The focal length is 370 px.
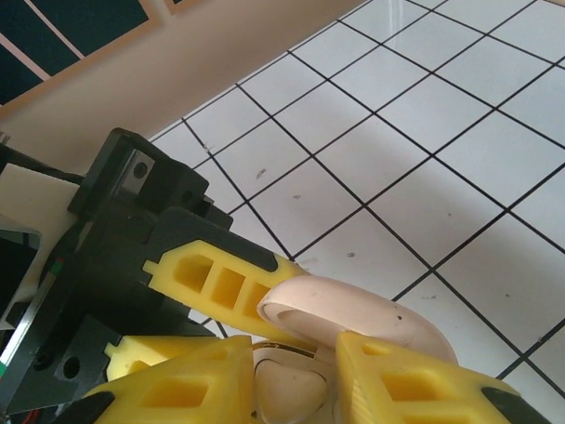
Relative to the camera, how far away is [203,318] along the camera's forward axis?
15.08 inches

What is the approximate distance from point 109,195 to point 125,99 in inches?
20.30

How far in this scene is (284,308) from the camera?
92 mm

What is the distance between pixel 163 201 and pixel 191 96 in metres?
0.495

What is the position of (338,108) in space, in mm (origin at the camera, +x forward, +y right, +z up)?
(496, 76, 140)

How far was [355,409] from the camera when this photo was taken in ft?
0.228

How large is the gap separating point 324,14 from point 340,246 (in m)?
0.445

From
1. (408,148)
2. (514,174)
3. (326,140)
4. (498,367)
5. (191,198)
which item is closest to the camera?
(191,198)

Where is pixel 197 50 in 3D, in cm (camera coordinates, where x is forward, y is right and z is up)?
(58.8, -13.6, 25.7)

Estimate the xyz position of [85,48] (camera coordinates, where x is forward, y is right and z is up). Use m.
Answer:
(0.504, -0.271, 0.224)

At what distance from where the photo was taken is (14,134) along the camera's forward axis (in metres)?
0.520

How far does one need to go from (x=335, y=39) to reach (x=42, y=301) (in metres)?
0.575

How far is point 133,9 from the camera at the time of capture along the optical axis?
50.8cm

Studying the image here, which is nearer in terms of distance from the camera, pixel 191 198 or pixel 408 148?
pixel 191 198

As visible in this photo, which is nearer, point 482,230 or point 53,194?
point 53,194

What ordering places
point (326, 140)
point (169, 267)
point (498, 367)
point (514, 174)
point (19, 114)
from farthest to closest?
1. point (19, 114)
2. point (326, 140)
3. point (514, 174)
4. point (498, 367)
5. point (169, 267)

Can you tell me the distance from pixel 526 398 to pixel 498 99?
13.01 inches

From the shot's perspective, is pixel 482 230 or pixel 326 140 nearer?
pixel 482 230

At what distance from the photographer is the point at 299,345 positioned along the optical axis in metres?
0.105

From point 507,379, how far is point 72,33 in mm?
623

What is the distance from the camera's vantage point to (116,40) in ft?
1.705

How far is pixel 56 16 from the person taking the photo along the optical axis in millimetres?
467

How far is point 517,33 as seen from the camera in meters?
0.489
